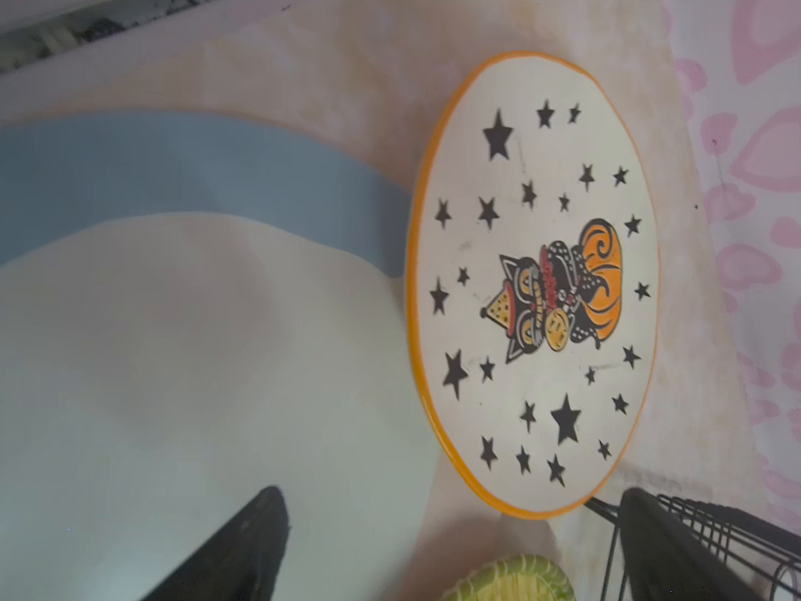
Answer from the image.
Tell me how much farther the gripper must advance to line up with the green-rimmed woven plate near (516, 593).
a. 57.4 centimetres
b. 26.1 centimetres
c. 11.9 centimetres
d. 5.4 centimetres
d
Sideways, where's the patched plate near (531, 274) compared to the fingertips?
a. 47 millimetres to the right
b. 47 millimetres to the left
a
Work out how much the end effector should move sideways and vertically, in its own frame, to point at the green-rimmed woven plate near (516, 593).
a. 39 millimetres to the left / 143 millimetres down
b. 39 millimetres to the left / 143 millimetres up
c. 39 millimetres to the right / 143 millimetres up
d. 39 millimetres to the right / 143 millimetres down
d
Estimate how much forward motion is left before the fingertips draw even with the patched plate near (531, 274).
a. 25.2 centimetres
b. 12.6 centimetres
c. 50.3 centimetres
b
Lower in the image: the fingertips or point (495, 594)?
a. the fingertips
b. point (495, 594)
b
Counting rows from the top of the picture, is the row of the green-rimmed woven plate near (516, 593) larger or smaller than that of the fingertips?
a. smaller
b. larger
b
